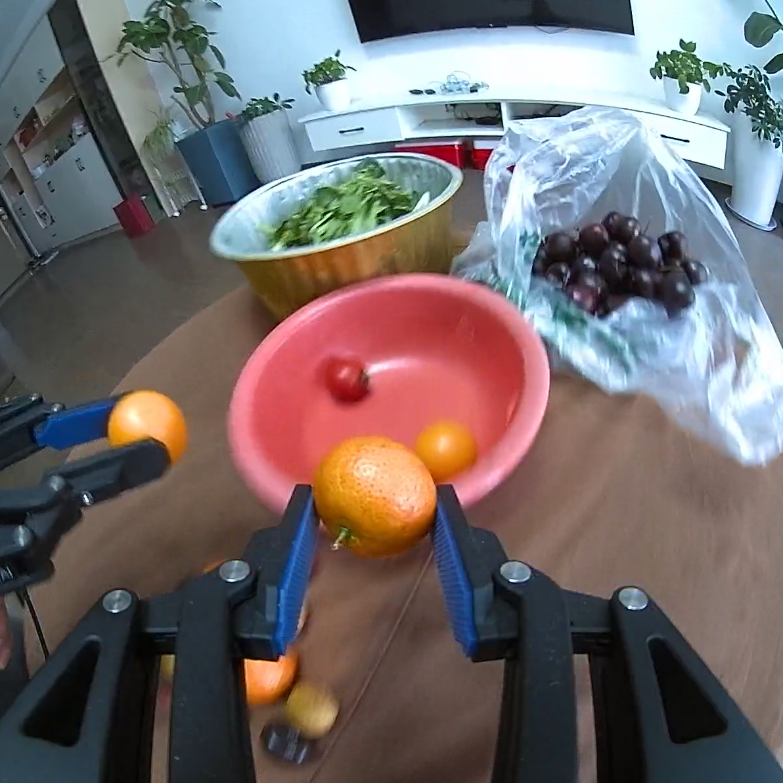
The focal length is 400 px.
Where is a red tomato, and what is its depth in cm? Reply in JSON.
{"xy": [347, 378], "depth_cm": 28.7}
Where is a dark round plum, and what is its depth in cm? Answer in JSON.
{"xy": [592, 236], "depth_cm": 28.6}
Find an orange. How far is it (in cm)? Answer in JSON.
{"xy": [372, 491], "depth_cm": 10.3}
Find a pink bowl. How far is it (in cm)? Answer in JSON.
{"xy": [442, 345], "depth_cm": 29.7}
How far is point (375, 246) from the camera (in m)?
0.287
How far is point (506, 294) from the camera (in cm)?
26.2
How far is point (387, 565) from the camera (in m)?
0.215
